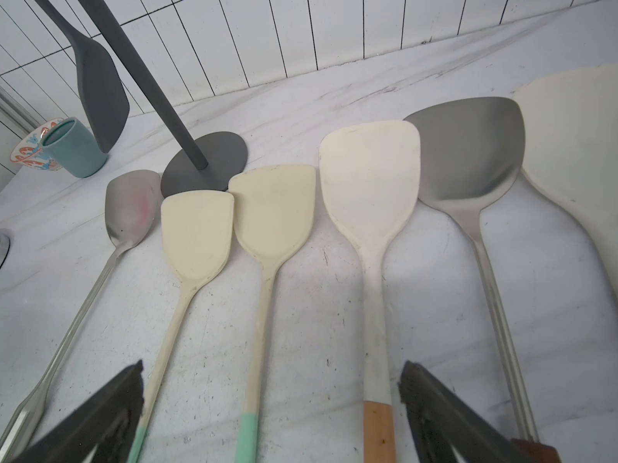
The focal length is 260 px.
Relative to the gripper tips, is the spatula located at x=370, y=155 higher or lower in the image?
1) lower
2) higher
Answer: 2
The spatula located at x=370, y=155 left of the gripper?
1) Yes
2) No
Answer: 2
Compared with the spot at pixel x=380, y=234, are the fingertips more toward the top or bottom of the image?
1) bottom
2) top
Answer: 1
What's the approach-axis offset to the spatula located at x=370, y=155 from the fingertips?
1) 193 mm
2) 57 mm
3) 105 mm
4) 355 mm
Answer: 1
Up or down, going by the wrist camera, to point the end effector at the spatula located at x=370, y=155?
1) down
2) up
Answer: 2
